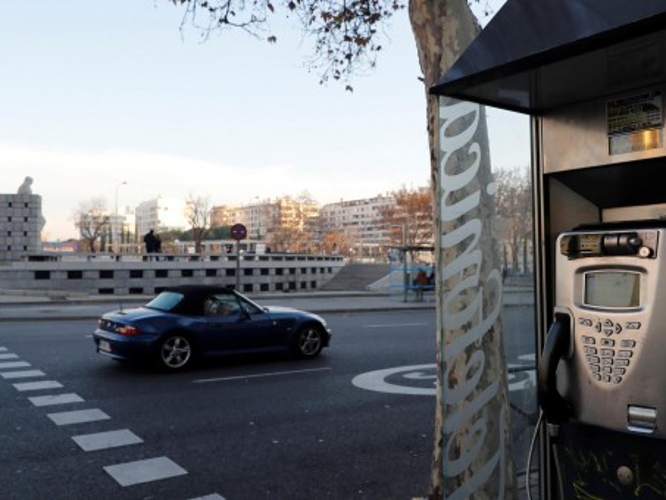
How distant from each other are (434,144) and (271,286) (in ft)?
108

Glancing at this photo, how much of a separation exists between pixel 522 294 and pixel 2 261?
1511 inches

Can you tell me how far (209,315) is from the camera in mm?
10655

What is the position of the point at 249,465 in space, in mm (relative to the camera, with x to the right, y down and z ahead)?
(-697, 1799, 5575)

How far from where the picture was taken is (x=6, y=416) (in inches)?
283

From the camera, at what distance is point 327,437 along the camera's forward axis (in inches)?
254

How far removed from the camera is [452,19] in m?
3.67

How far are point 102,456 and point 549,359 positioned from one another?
4.45 m

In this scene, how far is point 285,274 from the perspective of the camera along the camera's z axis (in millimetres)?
38040

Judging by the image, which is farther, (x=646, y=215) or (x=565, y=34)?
(x=646, y=215)

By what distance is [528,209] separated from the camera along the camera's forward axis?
3518 millimetres

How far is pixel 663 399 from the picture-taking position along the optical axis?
2432 mm

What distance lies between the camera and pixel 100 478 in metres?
5.24

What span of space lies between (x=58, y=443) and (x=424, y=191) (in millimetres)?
74039

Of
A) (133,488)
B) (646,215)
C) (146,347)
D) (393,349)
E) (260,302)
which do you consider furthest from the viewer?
(260,302)

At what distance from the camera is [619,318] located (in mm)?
2511

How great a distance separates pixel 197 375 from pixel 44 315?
10172 millimetres

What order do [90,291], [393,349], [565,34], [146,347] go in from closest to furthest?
[565,34] → [146,347] → [393,349] → [90,291]

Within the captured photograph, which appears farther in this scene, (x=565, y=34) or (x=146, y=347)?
(x=146, y=347)

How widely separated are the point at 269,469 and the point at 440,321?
109 inches

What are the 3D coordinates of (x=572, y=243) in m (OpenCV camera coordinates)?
(1.00, -0.03, 2.74)

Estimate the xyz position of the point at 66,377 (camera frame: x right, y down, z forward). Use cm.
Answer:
(-375, 179, 951)

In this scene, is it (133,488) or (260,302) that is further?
(260,302)
